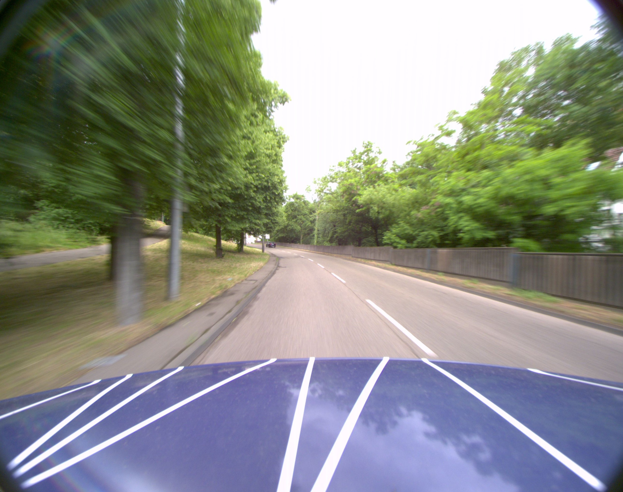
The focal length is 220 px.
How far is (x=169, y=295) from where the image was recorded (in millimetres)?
6410

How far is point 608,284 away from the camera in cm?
403

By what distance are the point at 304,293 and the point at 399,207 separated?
1143 cm

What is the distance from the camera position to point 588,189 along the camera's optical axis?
6079 millimetres

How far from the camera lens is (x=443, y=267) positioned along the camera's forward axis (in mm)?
8805

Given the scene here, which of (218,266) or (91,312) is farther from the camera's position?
(218,266)

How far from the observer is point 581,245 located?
7.47 meters

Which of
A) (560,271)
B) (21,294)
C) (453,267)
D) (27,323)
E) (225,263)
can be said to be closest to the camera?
(27,323)

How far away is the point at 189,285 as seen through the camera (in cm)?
802

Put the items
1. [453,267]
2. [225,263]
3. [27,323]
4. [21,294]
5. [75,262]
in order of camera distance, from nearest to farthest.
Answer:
[27,323] < [21,294] < [453,267] < [75,262] < [225,263]

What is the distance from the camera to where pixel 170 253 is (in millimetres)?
5201

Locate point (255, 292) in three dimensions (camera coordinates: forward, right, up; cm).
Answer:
(762, -199, -155)

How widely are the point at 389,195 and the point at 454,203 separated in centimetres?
829

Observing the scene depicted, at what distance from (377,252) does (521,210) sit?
8.67 m

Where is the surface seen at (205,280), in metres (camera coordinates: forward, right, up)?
(9.13, -4.46, -1.36)

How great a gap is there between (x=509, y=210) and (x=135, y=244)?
11.3 m

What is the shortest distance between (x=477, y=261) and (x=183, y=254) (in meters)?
19.0

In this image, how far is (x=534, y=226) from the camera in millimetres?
7923

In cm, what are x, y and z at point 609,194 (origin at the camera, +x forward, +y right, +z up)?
(610, 826, 150)

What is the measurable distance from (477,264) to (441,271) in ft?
6.17

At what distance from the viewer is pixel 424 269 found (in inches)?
398

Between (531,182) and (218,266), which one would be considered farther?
(218,266)

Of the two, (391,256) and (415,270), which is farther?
(391,256)
